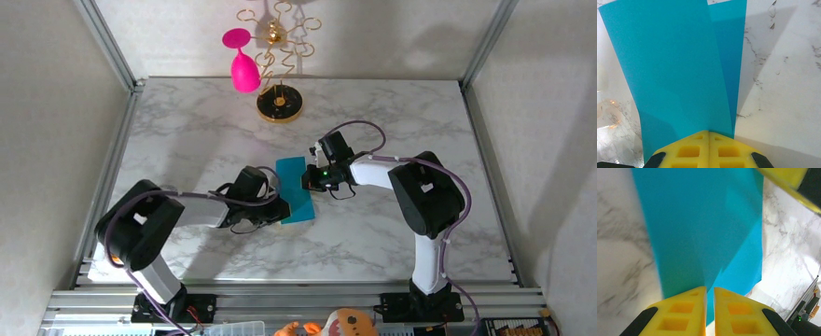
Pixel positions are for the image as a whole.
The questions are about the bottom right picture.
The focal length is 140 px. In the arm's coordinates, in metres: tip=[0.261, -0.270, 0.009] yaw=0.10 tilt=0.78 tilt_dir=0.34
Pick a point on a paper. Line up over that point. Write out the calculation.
Paper: pixel (702, 220)
Where the gripper would land: (707, 292)
Offset right in the image ≈ -0.004 m
Offset up in the image ≈ 0.051 m
Image right, in the arm's axes = (cos(yaw), sin(yaw)) = (cos(0.10), sin(0.10)) = (0.995, 0.100)
Image up, in the arm's axes = (-sin(yaw), cos(yaw)) = (-0.100, 0.995)
Move = offset right * image right + offset up * image up = -0.004 * (0.995, 0.100) + 0.051 * (-0.100, 0.995) = (-0.009, 0.050) m
Goal = tip + move = (0.261, -0.270) + (-0.009, 0.050) = (0.252, -0.220) m
Distance to move = sqrt((-0.009)^2 + 0.050^2) = 0.051 m
Lined up already (within 0.02 m)? 0.051 >= 0.02, so no
